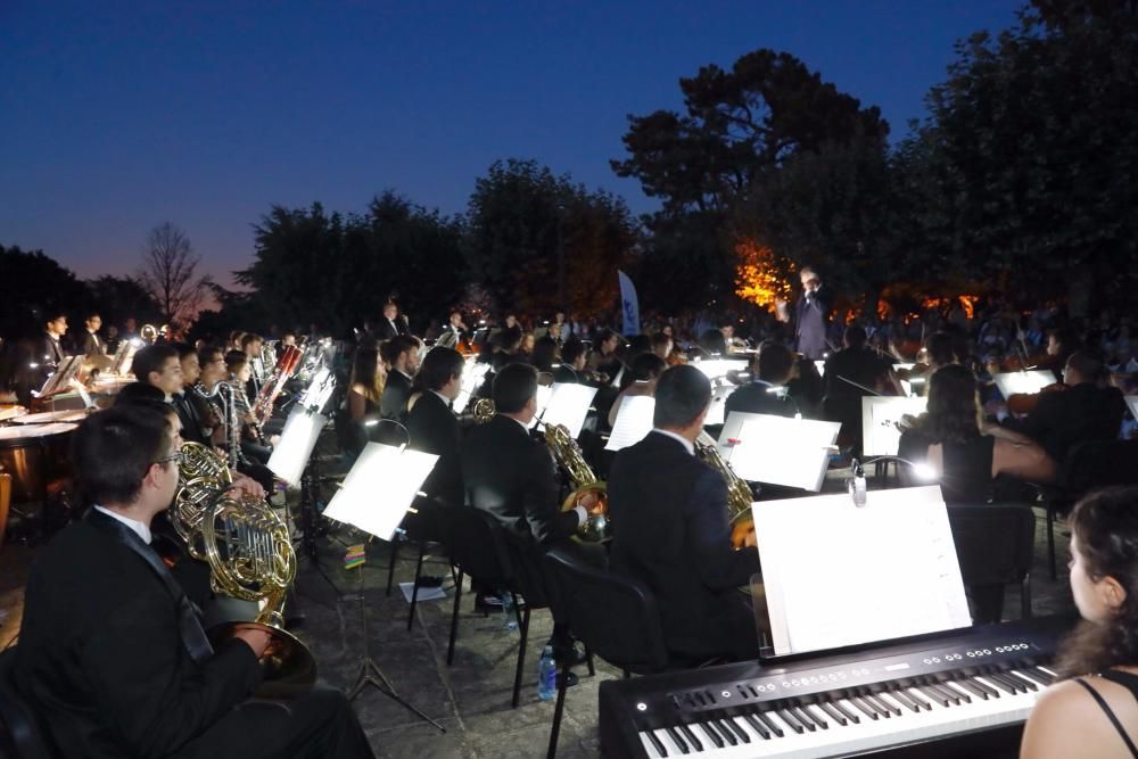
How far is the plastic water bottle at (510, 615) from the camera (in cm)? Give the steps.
Opposite edges: (508, 592), (512, 633)
Physical size: about 27.8 cm
Apparent size = sqrt((512 - 508)^2 + (633 - 592)^2) = 41 px
Focal length: about 770 px
Distance from the camera = focal length * physical size / apparent size = 770 * 27.8 / 41 = 522.1 cm
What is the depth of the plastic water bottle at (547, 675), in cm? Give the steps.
Opposite edges: (548, 644), (547, 700)
Physical size: about 30.4 cm
Apparent size = sqrt((548 - 547)^2 + (700 - 644)^2) = 56 px
Distance from the camera = focal length * physical size / apparent size = 770 * 30.4 / 56 = 418.0 cm
